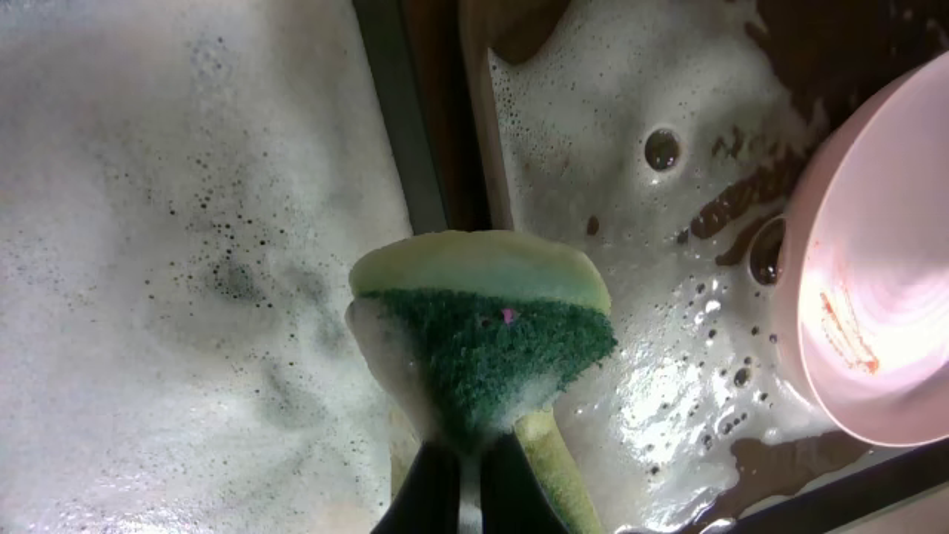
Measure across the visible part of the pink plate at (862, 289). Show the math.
Physical size ≈ 15.4 cm
Edge pixels: (860, 109), (860, 438)
Apparent size = 438 - 109 = 329 px
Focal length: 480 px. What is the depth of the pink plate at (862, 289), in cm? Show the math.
Distance = focal length × physical size / apparent size = 480 × 15.4 / 329 = 22.5 cm
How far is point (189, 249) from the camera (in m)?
0.152
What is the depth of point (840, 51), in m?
0.196
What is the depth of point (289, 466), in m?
0.176
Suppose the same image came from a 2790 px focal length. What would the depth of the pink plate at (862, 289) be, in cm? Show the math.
Distance = focal length × physical size / apparent size = 2790 × 15.4 / 329 = 130.6 cm
